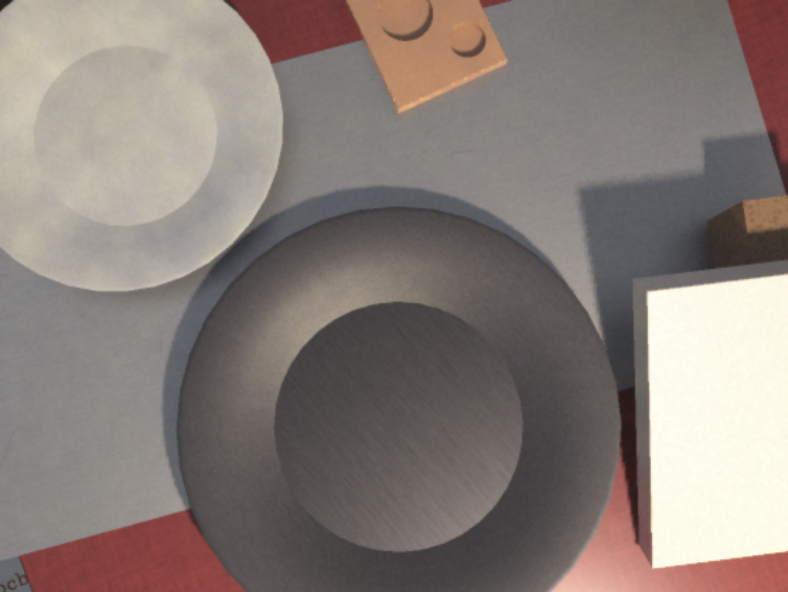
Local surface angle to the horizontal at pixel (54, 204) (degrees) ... 21 deg
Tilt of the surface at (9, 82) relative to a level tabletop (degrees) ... 28 deg
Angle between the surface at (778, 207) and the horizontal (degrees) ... 0 deg
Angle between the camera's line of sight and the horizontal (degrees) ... 83 deg
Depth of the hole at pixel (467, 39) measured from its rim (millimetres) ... 6 mm
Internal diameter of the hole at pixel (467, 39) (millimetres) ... 22 mm
